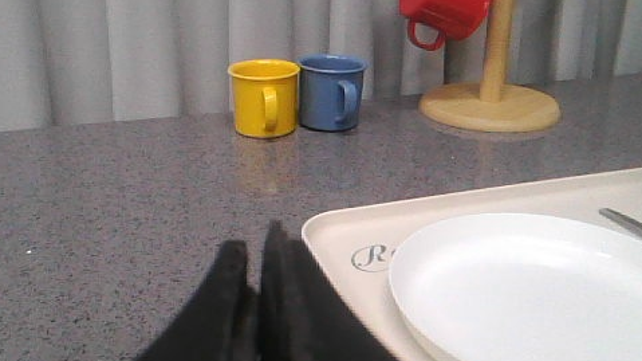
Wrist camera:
Would shoving the round white plate at (x=564, y=317) leftward bring it closer to the middle of the picture?
Options: no | yes
Answer:
yes
If this picture were projected onto a translucent screen, which side would the round white plate at (x=564, y=317) be on for someone watching from behind it: left or right?
Options: right | left
Answer:
left
